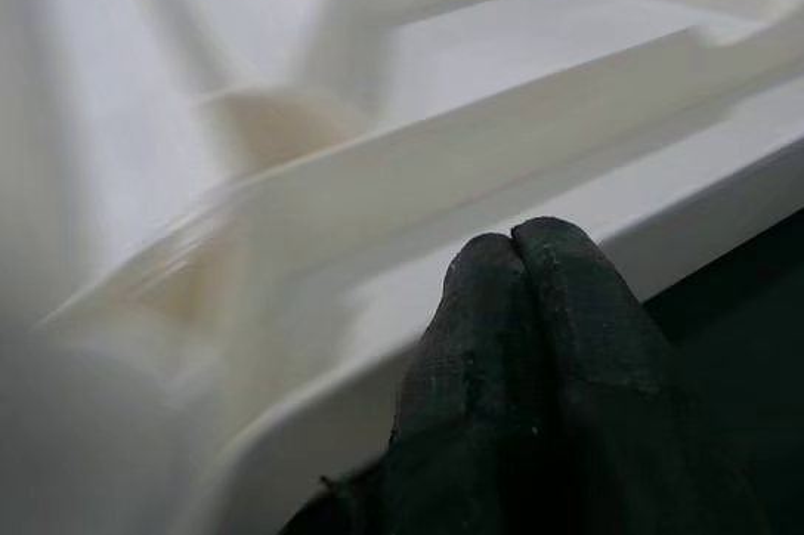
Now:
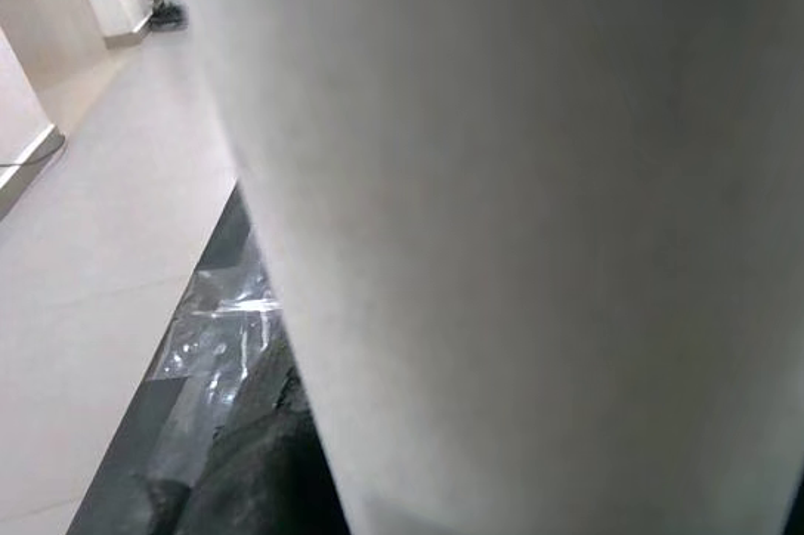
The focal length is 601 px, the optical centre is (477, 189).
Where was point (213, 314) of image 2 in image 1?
out of view
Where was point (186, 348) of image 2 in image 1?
out of view
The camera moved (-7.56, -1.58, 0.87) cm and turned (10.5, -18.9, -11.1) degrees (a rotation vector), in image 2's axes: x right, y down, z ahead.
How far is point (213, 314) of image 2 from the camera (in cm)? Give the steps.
Match in image 1: out of view, so can't triangulate
Depth by eye ≈ 28.3 cm
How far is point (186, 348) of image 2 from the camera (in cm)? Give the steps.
Match in image 1: out of view, so can't triangulate
Depth by eye ≈ 26.5 cm
